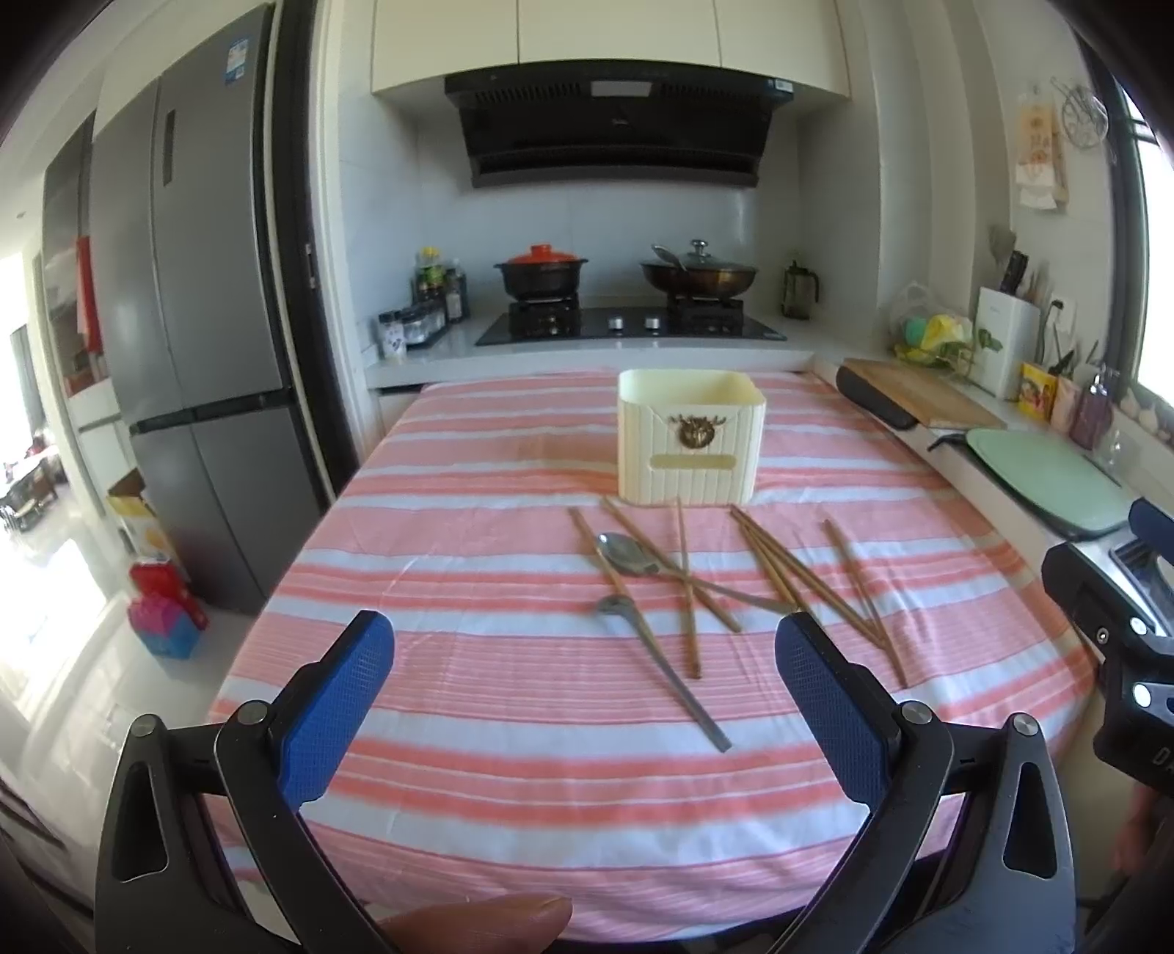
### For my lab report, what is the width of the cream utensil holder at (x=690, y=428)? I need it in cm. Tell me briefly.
Approximately 15 cm.

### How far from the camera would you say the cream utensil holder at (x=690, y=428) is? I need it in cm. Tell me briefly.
45 cm from the camera.

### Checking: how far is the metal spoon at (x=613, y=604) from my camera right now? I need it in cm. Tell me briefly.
It's roughly 38 cm from the lens.

